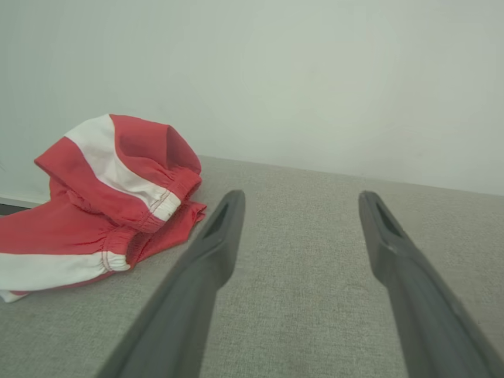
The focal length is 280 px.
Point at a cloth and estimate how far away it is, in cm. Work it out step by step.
Pixel: (120, 213)
Edge pixels: (46, 151), (107, 275)
Size in pixels = sqrt((107 - 46)**2 + (275 - 151)**2) = 138 px
Actual size ~ 10.7 cm
Depth = focal length * actual size / size in pixels = 280 * 10.7 / 138 = 21.7 cm
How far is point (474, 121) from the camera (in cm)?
58.8
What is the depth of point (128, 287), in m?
0.232
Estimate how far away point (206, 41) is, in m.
0.549
